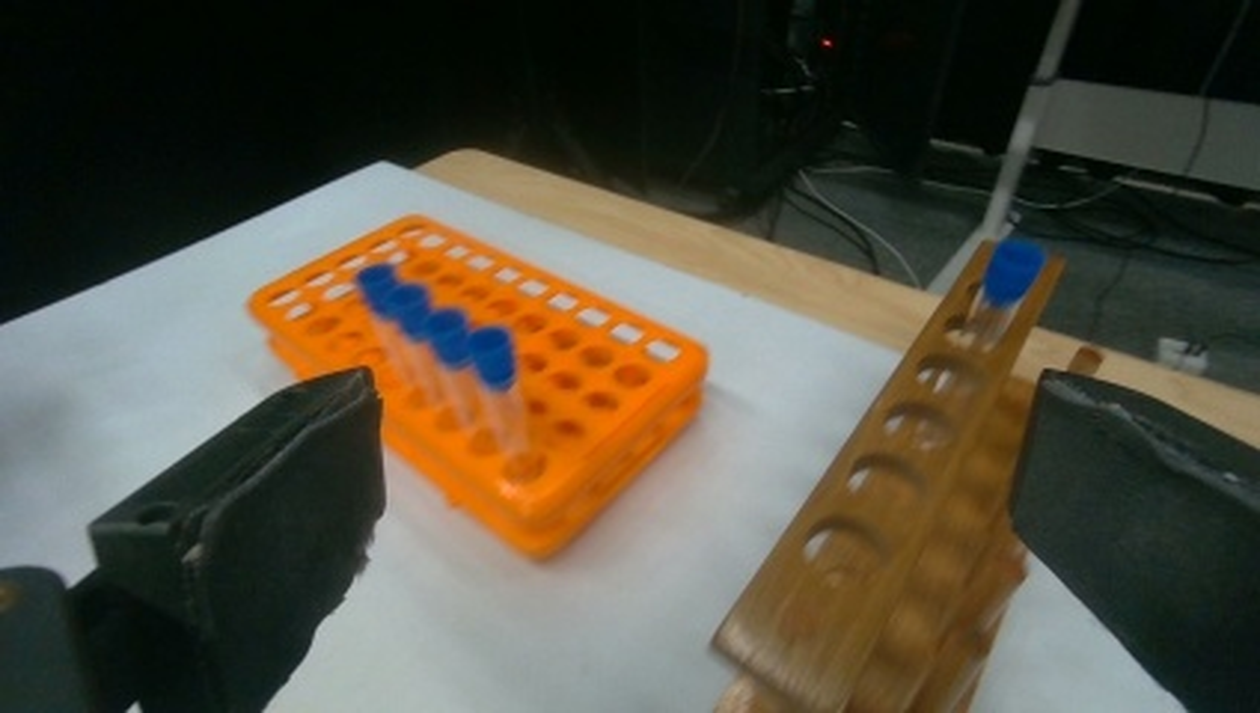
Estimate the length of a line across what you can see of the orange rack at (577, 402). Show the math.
Real span ≈ 12.5 cm
Opposite edges: (397, 450), (543, 270)
Apparent span = √((543 - 397)² + (450 - 270)²) = 232 px
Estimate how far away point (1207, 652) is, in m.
0.06
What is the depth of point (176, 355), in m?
0.41
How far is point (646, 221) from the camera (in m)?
0.55
